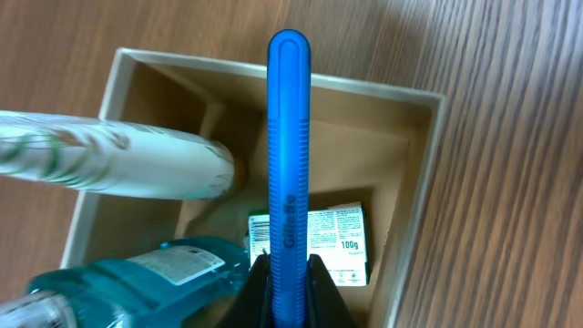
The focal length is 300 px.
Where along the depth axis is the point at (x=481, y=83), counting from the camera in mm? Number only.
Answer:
216
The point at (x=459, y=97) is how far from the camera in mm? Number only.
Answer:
219
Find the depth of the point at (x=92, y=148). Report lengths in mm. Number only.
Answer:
106
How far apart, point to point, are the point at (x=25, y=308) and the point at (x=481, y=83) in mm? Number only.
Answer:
287
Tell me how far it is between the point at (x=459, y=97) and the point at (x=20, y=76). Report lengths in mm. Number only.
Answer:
468
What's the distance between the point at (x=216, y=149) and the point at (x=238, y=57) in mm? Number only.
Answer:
107
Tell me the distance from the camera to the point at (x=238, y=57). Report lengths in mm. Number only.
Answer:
271
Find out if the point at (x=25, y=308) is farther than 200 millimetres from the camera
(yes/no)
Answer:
No
